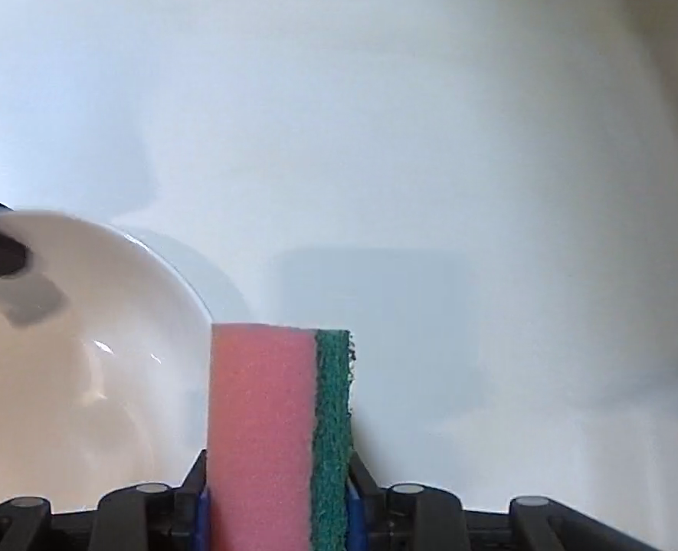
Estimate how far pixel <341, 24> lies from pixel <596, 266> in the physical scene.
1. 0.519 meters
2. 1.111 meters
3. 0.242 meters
3

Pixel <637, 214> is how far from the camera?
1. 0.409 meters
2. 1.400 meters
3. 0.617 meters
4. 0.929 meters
1

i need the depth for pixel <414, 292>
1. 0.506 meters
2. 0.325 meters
2

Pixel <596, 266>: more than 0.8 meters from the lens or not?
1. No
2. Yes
1

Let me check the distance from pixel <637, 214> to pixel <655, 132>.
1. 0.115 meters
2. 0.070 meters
2

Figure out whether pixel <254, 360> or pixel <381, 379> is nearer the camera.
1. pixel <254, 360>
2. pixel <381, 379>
1

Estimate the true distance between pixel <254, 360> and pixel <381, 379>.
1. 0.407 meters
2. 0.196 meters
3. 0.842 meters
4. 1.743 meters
2

